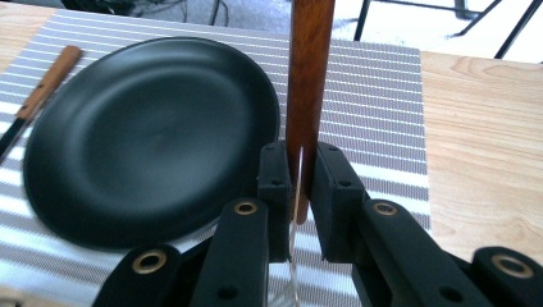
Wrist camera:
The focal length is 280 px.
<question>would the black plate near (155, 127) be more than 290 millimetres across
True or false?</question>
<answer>False</answer>
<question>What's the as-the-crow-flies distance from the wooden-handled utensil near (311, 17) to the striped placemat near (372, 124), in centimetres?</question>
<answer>20.1 centimetres</answer>
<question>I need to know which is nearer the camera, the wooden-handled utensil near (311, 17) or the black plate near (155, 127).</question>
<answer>The wooden-handled utensil</answer>
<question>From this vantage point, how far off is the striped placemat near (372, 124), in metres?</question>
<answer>0.252 metres</answer>
